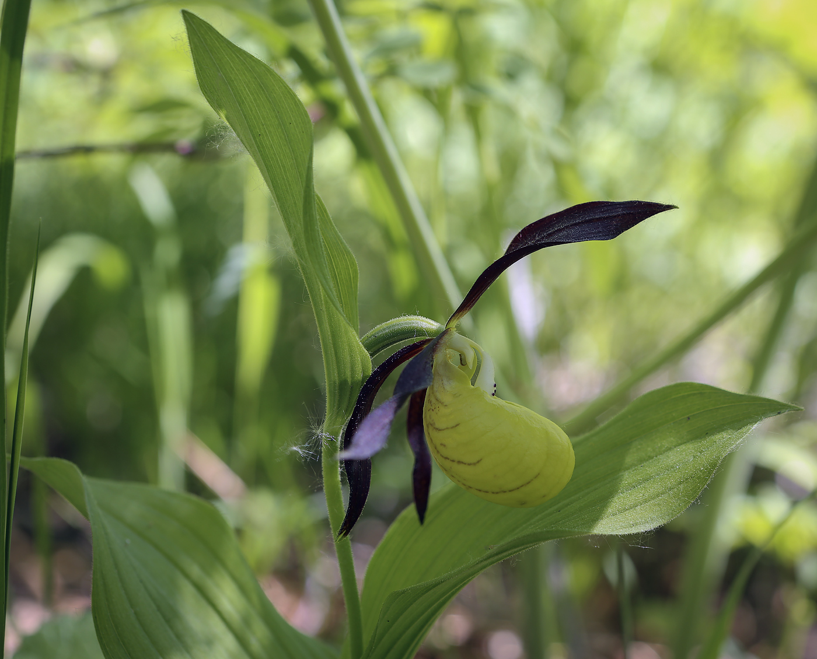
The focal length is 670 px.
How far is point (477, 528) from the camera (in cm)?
17.1
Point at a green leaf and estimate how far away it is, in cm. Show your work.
Pixel: (293, 197)
Opposite edges: (185, 11), (352, 407)
Span in the image = sqrt((352 - 185)^2 + (407 - 11)^2) = 430 px
Real span: about 8.5 cm
Depth = focal length * real span / span in the image = 670 * 8.5 / 430 = 13.2 cm
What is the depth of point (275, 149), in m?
0.13
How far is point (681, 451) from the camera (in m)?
0.15
